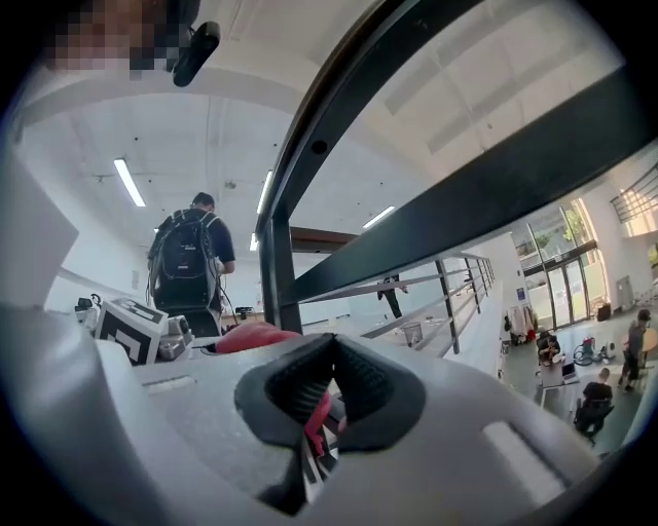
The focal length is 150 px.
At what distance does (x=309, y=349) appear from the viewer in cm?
8.3

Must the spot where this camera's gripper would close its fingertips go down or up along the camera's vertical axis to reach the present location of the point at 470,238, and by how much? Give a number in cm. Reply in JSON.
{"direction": "up", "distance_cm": 6.2}

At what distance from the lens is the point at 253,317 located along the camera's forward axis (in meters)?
1.089

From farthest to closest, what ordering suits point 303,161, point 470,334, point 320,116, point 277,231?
point 470,334 → point 277,231 → point 303,161 → point 320,116

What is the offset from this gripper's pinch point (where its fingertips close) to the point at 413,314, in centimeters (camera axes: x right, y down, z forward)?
(41.6, 23.2, 61.6)

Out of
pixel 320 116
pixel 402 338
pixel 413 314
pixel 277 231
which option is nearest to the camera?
pixel 320 116

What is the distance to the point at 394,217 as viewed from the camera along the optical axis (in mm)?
78

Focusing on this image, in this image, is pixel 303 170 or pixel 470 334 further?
pixel 470 334

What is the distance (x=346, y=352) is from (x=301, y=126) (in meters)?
0.267

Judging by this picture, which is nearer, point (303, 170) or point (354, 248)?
point (354, 248)

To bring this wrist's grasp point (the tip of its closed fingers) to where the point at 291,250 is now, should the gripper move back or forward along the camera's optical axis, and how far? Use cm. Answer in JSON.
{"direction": "forward", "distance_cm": 19.9}

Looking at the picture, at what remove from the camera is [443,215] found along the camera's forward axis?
61 millimetres

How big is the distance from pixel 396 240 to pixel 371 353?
0.211ft

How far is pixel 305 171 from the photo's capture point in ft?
0.737

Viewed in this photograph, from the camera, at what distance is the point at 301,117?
16.5 centimetres

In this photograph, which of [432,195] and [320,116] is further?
[320,116]

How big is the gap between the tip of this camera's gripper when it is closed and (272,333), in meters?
0.096

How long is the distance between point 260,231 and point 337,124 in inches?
13.34

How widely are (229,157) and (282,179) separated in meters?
3.361

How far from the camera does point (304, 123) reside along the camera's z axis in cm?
17.3

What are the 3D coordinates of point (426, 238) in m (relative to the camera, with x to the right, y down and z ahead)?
(0.045, -0.010, 0.070)

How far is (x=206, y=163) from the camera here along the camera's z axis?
222.4cm

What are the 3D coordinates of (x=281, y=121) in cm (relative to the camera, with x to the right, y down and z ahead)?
(-88.2, -229.8, 200.6)

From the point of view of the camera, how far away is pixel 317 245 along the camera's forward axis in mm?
582

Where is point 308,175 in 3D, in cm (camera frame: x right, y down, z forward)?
(-4.1, -13.8, 23.3)

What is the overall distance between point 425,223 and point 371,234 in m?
0.032

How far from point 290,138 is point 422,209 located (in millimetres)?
230
